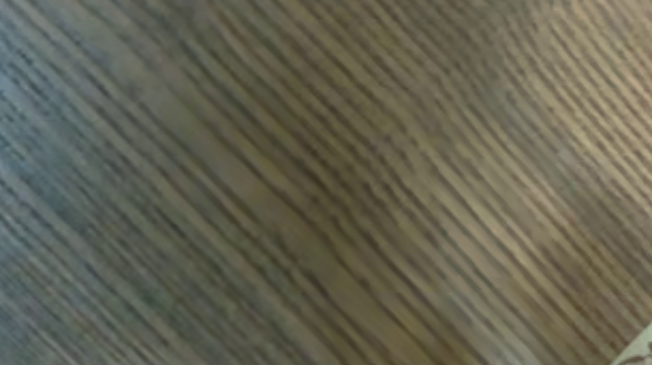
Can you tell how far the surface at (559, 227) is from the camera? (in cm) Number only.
12
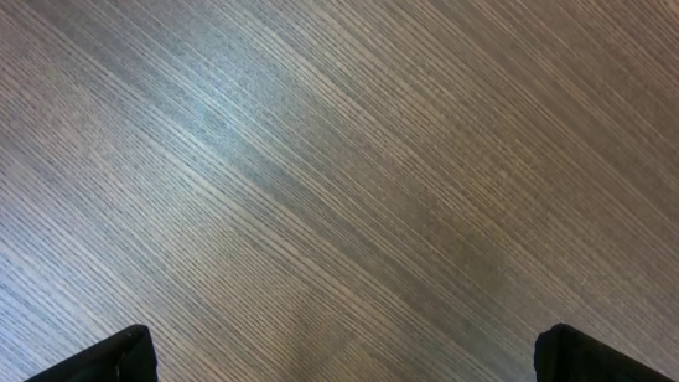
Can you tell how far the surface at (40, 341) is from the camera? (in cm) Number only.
22
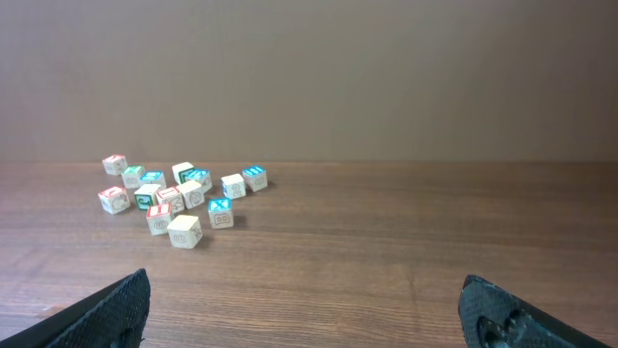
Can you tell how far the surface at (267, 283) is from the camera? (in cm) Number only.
34
